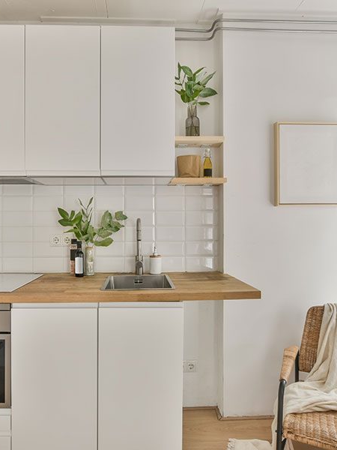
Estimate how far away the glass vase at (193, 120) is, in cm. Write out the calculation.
Edge pixels: (192, 104), (192, 136)
Actual span ≈ 21.4 cm
Span in pixels = 136 - 104 = 32 px
Focal length ≈ 330 px
Distance from the camera = focal length × actual span / span in pixels = 330 × 21.4 / 32 = 220.7 cm
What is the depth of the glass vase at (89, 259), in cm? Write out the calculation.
Edge pixels: (89, 243), (89, 276)
Actual span ≈ 21.5 cm
Span in pixels = 276 - 243 = 33 px
Distance from the camera = focal length × actual span / span in pixels = 330 × 21.5 / 33 = 215.0 cm
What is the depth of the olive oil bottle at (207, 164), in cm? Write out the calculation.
Edge pixels: (207, 148), (207, 177)
Actual span ≈ 19.1 cm
Span in pixels = 177 - 148 = 29 px
Distance from the camera = focal length × actual span / span in pixels = 330 × 19.1 / 29 = 217.3 cm
